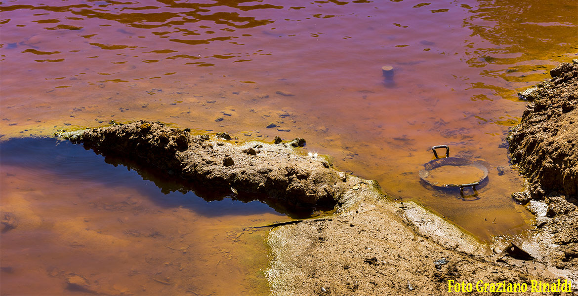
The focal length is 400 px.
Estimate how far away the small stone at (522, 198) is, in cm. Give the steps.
Edges: (512, 197), (531, 197)
Real size ≈ 19.3 cm
Size in pixels = 531 − 512 = 19 px
Depth = focal length × real size ÷ size in pixels = 400 × 19.3 ÷ 19 = 406.3 cm
